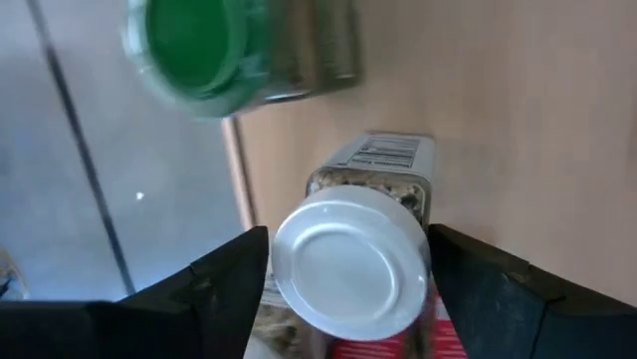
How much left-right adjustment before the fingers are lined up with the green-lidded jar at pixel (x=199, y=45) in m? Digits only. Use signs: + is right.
-0.039

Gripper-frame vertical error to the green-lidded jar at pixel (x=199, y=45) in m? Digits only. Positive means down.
-0.060

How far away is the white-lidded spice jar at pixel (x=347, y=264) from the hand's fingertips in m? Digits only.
0.027

